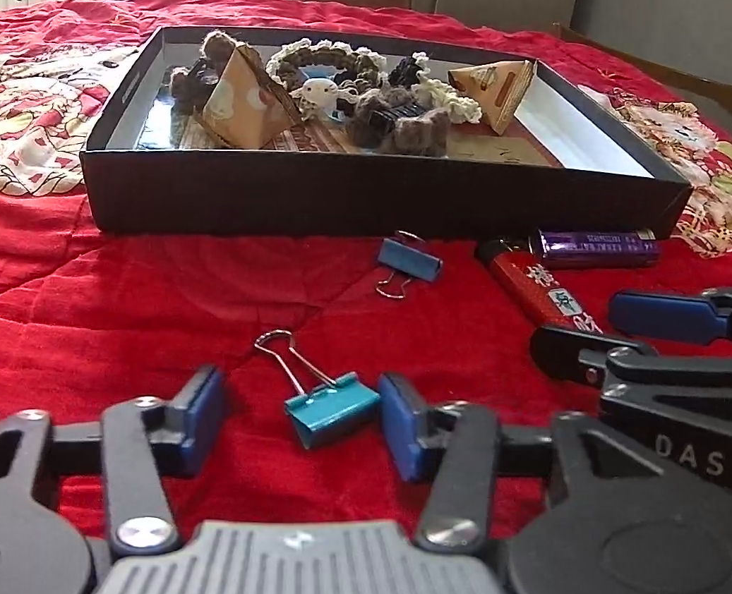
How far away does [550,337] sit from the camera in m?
0.18

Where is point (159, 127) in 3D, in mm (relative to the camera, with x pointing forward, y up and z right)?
(280, 99, -120)

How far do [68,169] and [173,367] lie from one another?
6.13 inches

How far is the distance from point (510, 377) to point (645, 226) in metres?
0.15

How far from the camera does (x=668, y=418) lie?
108 millimetres

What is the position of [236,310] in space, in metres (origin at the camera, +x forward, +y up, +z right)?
(0.192, -0.005, -0.048)

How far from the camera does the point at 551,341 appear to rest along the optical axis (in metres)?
0.18

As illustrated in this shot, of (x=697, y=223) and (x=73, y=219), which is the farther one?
(x=697, y=223)

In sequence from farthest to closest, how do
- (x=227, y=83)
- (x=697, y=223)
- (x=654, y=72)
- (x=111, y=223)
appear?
1. (x=654, y=72)
2. (x=697, y=223)
3. (x=227, y=83)
4. (x=111, y=223)

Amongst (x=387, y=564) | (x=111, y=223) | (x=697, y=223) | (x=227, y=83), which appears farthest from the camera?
(x=697, y=223)

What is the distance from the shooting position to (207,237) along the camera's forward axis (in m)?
0.22

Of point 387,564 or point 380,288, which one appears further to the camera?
point 380,288

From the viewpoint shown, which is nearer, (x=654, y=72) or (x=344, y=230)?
(x=344, y=230)

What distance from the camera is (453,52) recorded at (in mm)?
397

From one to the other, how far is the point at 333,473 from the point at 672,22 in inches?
57.77

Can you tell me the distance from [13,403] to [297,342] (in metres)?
0.10

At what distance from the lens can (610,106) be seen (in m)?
0.47

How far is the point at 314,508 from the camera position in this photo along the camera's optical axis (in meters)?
0.14

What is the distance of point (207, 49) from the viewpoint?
0.897ft

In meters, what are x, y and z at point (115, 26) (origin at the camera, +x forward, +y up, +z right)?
(0.443, 0.277, -0.253)

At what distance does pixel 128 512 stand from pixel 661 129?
55.0cm

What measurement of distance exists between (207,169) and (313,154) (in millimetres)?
43

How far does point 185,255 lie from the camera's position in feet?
0.69
